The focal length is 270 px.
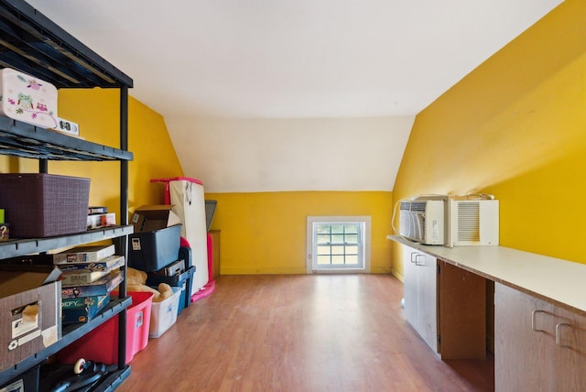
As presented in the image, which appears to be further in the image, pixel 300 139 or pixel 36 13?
pixel 300 139

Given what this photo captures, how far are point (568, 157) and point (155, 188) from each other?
3640mm

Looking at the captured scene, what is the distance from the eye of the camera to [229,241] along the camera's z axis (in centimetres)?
429

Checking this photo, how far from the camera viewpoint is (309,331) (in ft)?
7.97

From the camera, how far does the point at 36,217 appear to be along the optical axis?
107cm

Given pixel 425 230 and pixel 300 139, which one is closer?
pixel 425 230

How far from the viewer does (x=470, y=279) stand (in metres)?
2.01

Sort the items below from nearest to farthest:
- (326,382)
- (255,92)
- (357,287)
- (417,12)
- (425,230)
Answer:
(417,12) < (326,382) < (425,230) < (255,92) < (357,287)

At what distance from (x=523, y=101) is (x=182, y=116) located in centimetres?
333

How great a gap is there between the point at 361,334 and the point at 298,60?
90.6 inches

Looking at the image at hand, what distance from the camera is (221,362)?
1979 mm

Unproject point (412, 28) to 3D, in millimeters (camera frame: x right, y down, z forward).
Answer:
(720, -1007, 1634)

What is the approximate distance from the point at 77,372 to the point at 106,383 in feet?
0.96

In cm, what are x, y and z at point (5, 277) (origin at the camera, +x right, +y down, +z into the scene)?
(-120, 34, 113)

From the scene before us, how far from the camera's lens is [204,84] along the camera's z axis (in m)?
2.44

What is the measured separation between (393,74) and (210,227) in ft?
10.4

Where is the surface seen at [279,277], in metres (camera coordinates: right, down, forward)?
(-0.20, 1.23, 4.13)

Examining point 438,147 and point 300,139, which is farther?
point 300,139

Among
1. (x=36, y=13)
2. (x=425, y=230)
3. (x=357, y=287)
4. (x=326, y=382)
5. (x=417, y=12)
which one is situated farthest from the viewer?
(x=357, y=287)

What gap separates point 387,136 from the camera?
3.58m

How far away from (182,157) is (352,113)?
2395mm

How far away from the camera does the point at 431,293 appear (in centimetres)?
209

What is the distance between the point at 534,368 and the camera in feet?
3.76
